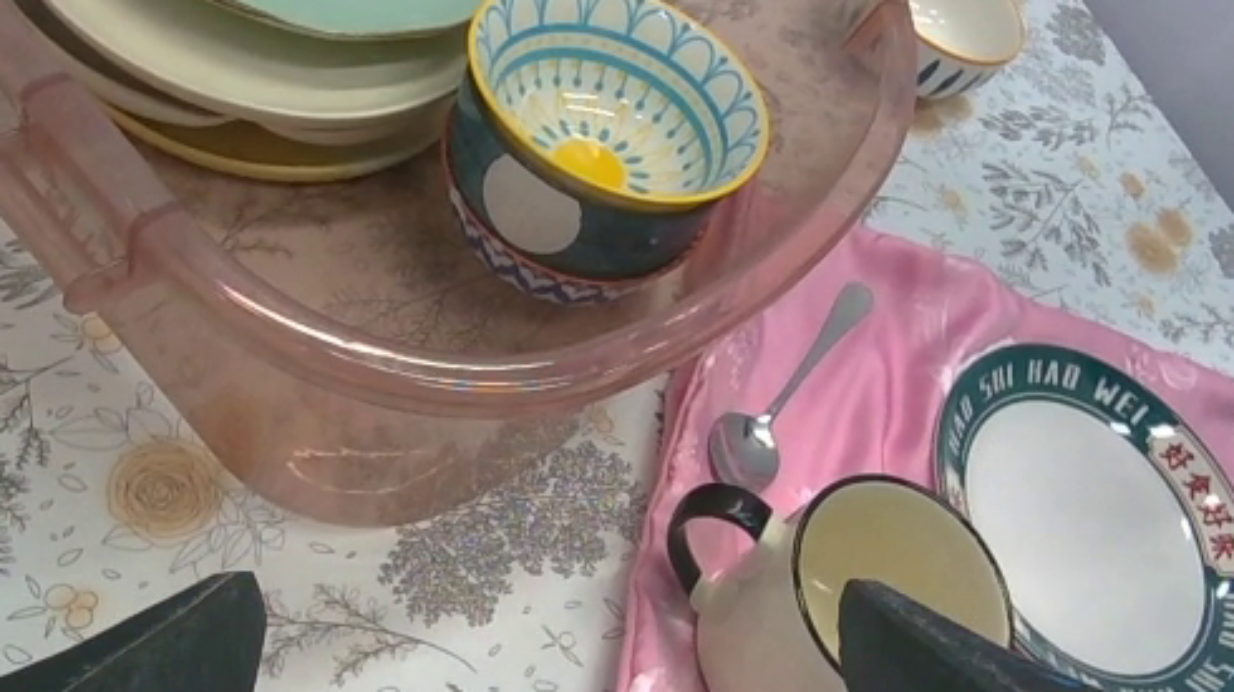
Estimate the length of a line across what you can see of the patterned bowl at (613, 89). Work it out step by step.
Real size ≈ 12.0 cm
Edge pixels: (470, 23), (759, 167)
Size in pixels = √((759 - 470)² + (167 - 23)²) = 323 px
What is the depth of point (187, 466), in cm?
36.3
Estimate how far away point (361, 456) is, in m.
0.308
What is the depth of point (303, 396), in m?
0.275
